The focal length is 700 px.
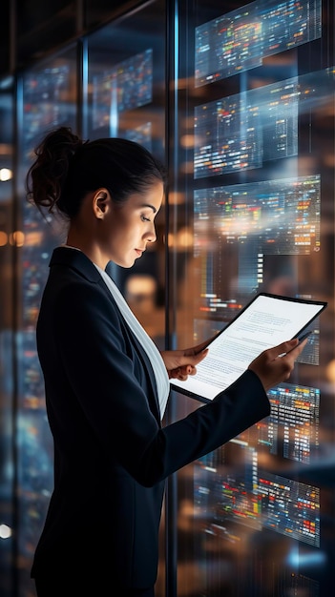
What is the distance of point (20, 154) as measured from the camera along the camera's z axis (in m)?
3.45

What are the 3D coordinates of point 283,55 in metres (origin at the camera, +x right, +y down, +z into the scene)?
(0.30, -0.62, 1.80)

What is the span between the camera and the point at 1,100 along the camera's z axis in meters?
3.52

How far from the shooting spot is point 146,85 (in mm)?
2414

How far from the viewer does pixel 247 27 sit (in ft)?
6.34

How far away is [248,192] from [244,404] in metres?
0.93

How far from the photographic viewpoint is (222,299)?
205cm

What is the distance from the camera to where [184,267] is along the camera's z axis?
2211 mm

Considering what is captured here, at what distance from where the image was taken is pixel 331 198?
166cm

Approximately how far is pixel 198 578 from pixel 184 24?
1723 mm

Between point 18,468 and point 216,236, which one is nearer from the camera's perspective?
point 216,236

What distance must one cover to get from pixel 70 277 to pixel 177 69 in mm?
1231

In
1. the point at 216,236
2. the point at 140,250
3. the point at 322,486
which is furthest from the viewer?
the point at 216,236

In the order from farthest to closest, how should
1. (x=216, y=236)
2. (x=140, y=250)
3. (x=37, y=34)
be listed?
(x=37, y=34) → (x=216, y=236) → (x=140, y=250)

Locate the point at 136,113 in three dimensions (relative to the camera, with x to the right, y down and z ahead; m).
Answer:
(-0.11, -0.65, 2.48)

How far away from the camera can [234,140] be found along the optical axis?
6.51 ft

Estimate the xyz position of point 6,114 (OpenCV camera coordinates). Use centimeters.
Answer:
(-80, -92, 350)

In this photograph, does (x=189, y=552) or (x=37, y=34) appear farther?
(x=37, y=34)

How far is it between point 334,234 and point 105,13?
1478 mm

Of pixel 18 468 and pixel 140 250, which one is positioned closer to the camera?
pixel 140 250

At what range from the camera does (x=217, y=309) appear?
208 cm

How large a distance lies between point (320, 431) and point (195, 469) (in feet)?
1.94

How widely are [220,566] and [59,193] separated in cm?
127
